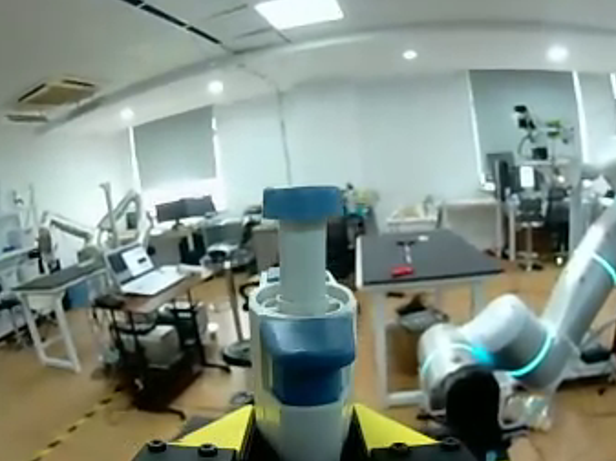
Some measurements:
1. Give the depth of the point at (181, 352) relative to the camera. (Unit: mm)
Around 2655 mm.
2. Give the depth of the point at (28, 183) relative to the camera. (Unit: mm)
Around 4091 mm.
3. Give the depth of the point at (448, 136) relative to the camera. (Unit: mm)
Around 4863 mm.
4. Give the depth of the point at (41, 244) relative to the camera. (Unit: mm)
Around 2438 mm.
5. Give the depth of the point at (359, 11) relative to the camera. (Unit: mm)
Around 2961 mm.
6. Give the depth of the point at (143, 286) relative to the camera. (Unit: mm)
Around 2134 mm.
